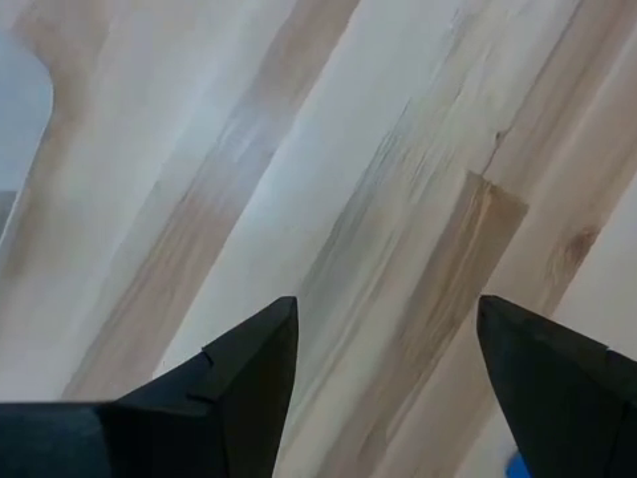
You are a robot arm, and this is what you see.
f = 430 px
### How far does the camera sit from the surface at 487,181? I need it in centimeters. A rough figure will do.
22 cm

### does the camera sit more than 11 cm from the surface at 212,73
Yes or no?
Yes

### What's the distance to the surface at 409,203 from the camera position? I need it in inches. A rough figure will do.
9 in

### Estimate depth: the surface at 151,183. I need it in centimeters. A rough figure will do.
22 cm

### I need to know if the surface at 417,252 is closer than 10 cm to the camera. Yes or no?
No

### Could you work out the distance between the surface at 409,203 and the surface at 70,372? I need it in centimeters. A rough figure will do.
19 cm

